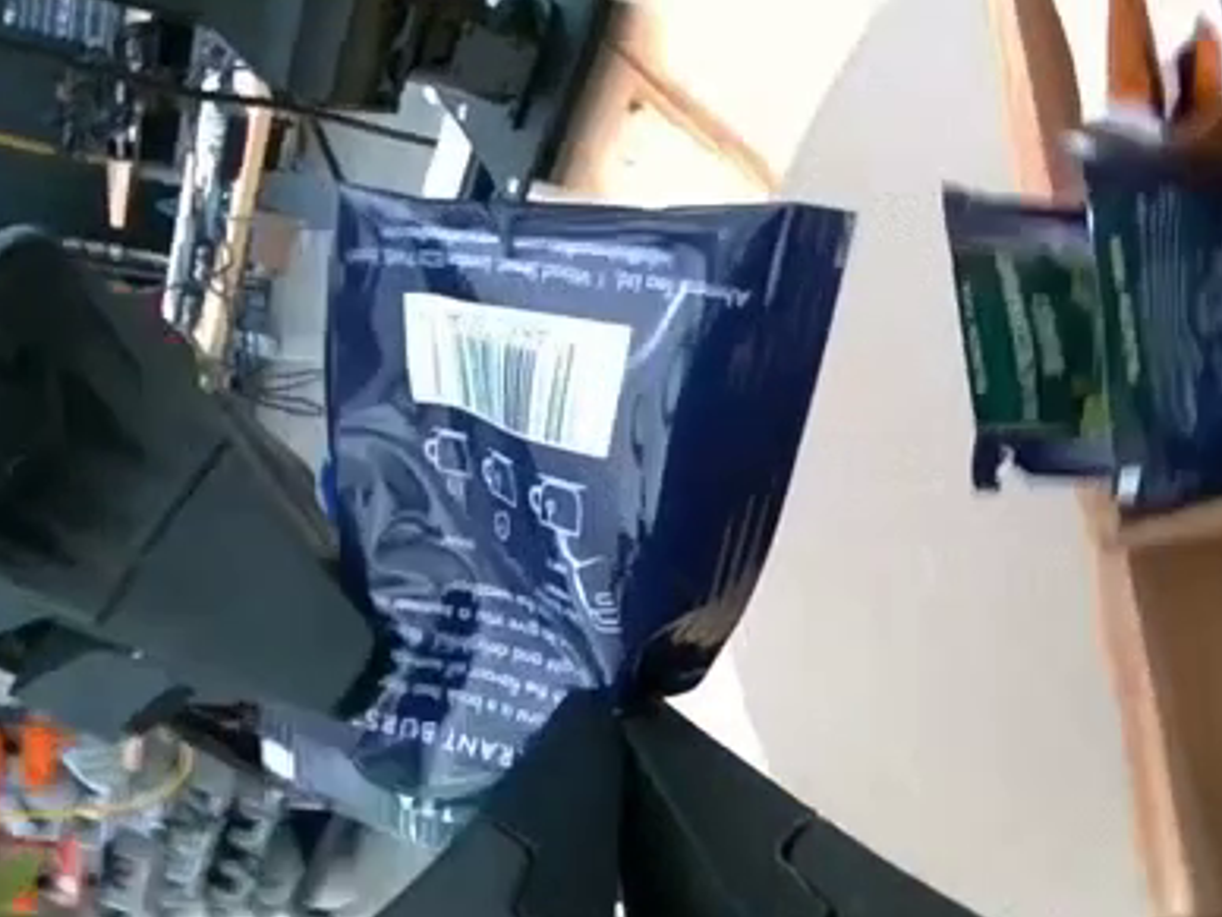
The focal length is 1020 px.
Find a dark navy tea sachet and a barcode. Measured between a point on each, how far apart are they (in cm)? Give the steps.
Dark navy tea sachet: at (565, 433), depth ≈ 9.9 cm
Barcode: at (514, 373), depth ≈ 10.0 cm
Gap in the image plane ≈ 0.8 cm
Depth gap = 10.0 − 9.9 = 0.1 cm
Distance = √(gap in the image plane² + depth gap²) = √(0.8² + 0.1²) = 0.8 cm
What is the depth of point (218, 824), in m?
3.10
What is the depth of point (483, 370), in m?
0.10
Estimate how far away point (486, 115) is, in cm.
58.3
